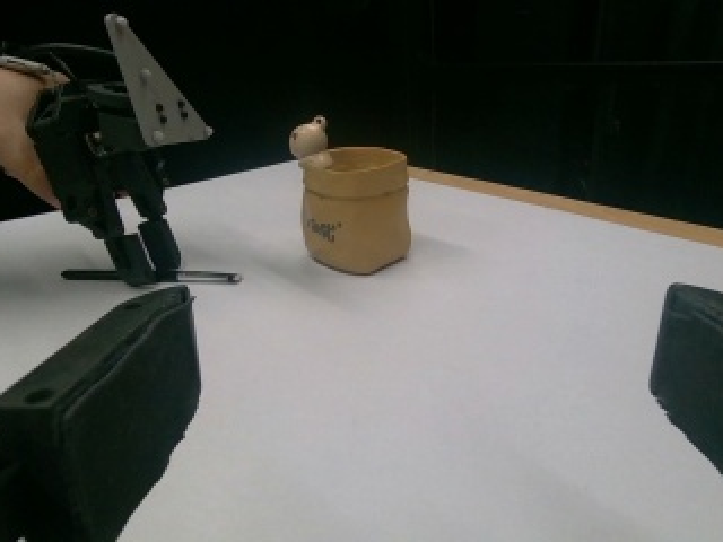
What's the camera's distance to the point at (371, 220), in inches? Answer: The point at (371, 220) lies at roughly 13.4in from the camera.
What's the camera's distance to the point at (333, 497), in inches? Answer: The point at (333, 497) lies at roughly 7.2in from the camera.
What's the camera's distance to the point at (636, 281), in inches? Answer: The point at (636, 281) lies at roughly 12.5in from the camera.
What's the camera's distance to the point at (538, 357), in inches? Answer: The point at (538, 357) lies at roughly 9.9in from the camera.
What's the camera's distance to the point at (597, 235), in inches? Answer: The point at (597, 235) lies at roughly 15.5in from the camera.
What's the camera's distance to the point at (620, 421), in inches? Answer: The point at (620, 421) lies at roughly 8.1in from the camera.
